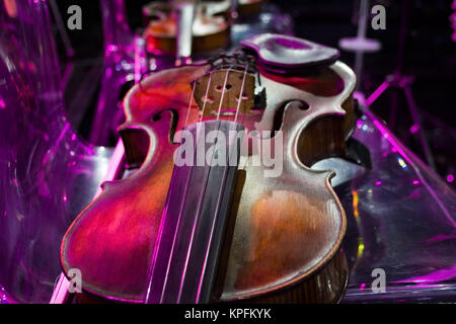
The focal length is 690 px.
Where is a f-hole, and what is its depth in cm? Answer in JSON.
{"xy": [170, 124], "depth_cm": 52.4}
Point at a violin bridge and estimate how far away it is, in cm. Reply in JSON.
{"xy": [227, 94], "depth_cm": 52.9}
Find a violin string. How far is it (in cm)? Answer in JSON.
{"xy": [202, 196], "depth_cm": 41.3}
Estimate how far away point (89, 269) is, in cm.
39.2
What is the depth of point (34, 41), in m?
0.58
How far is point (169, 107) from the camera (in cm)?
55.0
